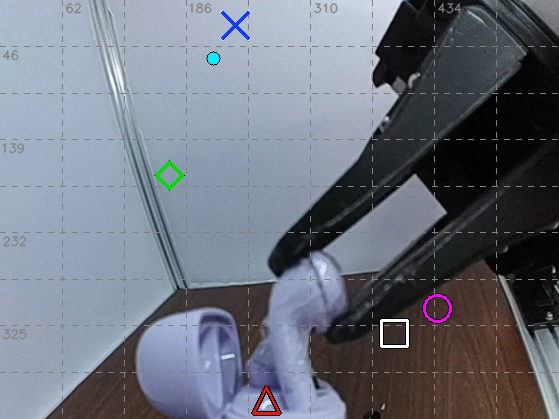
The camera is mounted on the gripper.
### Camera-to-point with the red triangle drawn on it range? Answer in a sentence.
That's 6.7 cm.

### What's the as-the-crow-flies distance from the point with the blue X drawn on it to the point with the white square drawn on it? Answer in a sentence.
They're about 65.8 cm apart.

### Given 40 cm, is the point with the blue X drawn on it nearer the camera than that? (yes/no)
No

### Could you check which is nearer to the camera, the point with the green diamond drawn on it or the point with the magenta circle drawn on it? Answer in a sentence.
That's the point with the magenta circle drawn on it.

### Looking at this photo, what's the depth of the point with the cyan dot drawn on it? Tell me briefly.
Estimated at 78.1 cm.

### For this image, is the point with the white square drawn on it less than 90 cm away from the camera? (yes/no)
Yes

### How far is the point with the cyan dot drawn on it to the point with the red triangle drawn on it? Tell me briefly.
Approximately 81.0 cm.

